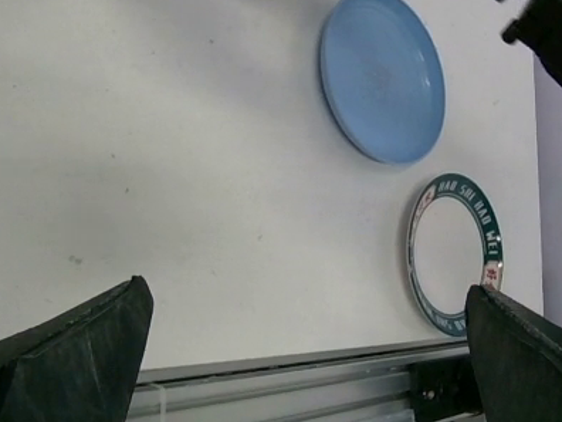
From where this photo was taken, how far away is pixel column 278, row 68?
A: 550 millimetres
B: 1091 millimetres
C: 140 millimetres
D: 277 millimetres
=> A: 550 millimetres
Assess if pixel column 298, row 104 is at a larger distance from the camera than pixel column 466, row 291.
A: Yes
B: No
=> B: No
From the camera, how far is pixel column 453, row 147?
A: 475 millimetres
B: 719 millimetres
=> B: 719 millimetres
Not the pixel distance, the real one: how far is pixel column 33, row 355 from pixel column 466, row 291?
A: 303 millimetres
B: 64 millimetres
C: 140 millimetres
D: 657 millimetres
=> D: 657 millimetres
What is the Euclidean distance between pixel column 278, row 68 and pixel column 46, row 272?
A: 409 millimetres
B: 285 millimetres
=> B: 285 millimetres
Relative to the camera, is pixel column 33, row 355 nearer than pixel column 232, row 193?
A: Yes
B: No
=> A: Yes
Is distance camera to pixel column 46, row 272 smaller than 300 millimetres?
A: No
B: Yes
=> A: No
